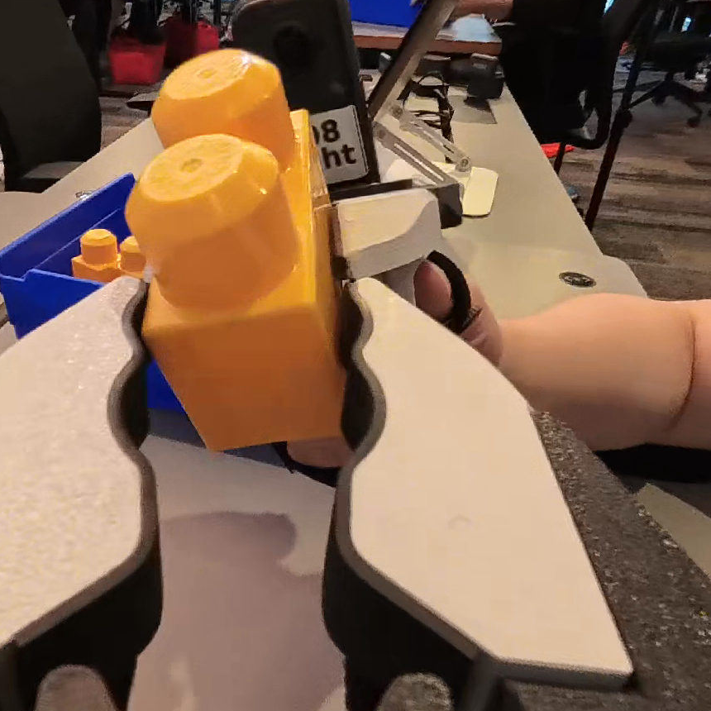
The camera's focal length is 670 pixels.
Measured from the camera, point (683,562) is 8.0 cm away.
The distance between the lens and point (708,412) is 43.9 cm.
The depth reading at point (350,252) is 14.2 cm.
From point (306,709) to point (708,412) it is 29.4 cm.
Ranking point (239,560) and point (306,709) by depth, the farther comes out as point (239,560).
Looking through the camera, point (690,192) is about 337.3 cm away.
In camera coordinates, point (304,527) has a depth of 39.6 cm.
